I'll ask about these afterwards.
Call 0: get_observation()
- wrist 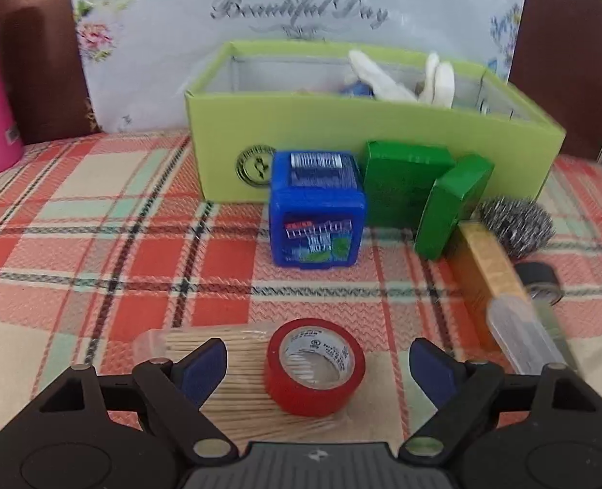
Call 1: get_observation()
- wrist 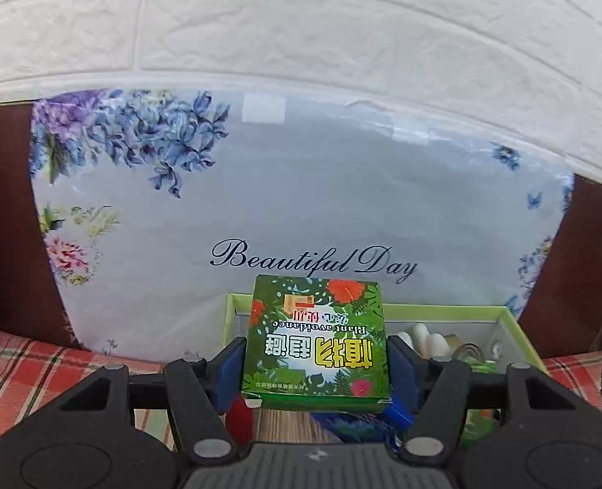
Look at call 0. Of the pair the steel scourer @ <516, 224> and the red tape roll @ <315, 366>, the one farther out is the steel scourer.
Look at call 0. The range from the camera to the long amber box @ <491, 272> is 19.1 centimetres.
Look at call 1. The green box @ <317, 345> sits 13.9 centimetres from the camera.
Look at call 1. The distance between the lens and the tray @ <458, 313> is 32.5 centimetres.
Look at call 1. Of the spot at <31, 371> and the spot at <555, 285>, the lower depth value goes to the spot at <31, 371>.
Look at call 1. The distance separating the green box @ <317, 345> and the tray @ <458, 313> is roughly 24.0 centimetres.
